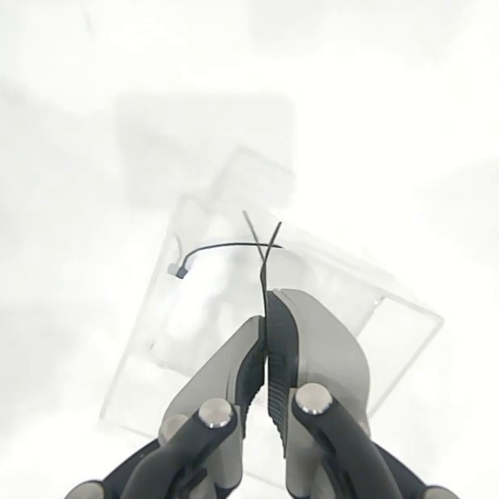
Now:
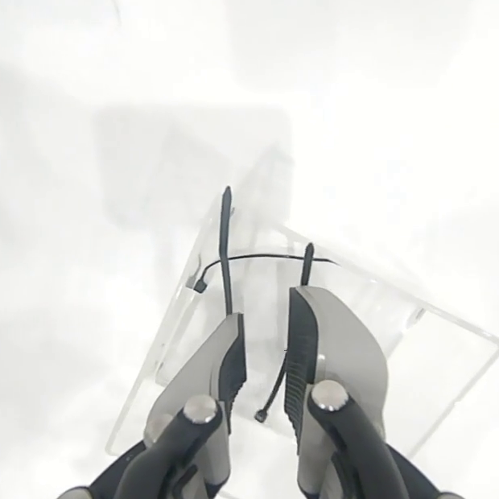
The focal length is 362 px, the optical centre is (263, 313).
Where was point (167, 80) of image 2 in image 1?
[137, 84]
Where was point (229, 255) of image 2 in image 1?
[209, 243]
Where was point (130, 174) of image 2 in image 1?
[109, 172]
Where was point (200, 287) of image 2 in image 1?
[182, 274]
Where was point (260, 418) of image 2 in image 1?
hidden
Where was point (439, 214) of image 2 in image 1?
[393, 199]
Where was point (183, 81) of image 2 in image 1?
[150, 85]
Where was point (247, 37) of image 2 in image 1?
[206, 42]
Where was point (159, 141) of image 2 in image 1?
[133, 140]
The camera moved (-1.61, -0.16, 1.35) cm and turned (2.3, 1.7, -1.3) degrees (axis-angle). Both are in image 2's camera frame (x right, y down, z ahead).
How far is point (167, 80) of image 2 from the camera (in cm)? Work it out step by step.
Same point in image 1: (137, 84)
Lens distortion: small
Without the rotation = (137, 84) rotated by (-2.3, -1.7, 1.3) degrees = (133, 99)
Parallax in x = 133 - 167 = -34 px
Pixels from centre = 133 - 263 = -130 px
Depth = (focal length * move right - pixels from centre * move ahead) / parallax = (362 * (-1.61) - (-130) * 1.35) / (-34) = (-582.82 - (-175.5)) / (-34) = -407.32 / (-34) = 12.0 cm
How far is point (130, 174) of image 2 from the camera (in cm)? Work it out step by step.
Same point in image 1: (109, 172)
Lens distortion: small
Without the rotation = (109, 172) rotated by (-2.3, -1.7, 1.3) degrees = (102, 183)
Parallax in x = 102 - 130 = -28 px
Pixels from centre = 102 - 263 = -161 px
Depth = (focal length * move right - pixels from centre * move ahead) / parallax = (362 * (-1.61) - (-161) * 1.35) / (-28) = (-582.82 - (-217.35)) / (-28) = -365.47 / (-28) = 13.1 cm
